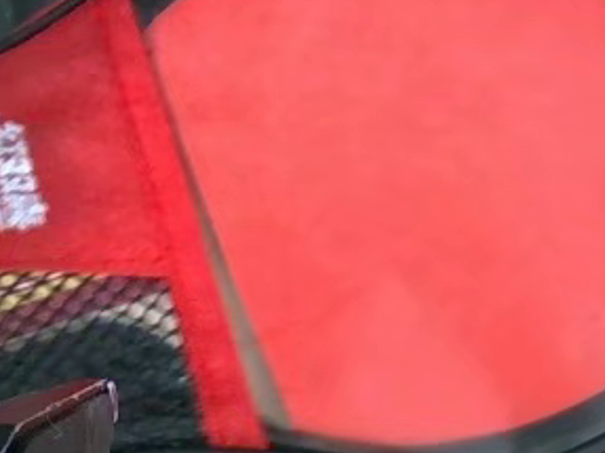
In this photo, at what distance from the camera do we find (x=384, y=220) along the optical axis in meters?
0.203

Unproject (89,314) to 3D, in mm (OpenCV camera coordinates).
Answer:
(-48, 20, 189)

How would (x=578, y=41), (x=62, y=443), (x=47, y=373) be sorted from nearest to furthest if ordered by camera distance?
(x=62, y=443) < (x=47, y=373) < (x=578, y=41)

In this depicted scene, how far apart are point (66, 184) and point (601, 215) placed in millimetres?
131

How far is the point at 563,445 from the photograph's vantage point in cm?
18.3

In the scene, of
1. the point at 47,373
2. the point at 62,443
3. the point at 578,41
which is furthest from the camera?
the point at 578,41

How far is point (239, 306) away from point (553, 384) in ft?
0.243

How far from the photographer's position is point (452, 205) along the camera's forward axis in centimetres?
20.7

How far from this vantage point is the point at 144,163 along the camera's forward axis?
0.205 meters

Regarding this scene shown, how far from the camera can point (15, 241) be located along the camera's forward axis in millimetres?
194

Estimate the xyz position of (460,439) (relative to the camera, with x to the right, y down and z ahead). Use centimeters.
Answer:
(3.5, 4.7, 18.2)

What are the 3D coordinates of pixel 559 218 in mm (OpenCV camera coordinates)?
(63, -2, 207)

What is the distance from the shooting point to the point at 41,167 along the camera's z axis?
0.665 ft

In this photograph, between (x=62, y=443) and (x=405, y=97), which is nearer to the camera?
(x=62, y=443)

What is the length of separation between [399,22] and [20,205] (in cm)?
11.0

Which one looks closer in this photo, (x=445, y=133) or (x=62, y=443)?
(x=62, y=443)

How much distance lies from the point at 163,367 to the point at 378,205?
65mm

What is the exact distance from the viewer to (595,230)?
0.677 feet

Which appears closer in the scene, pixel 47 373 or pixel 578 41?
pixel 47 373

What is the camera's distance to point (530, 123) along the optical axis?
219mm

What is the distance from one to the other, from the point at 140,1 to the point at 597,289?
137 millimetres

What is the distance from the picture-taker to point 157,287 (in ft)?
0.628

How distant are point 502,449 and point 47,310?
0.107 m
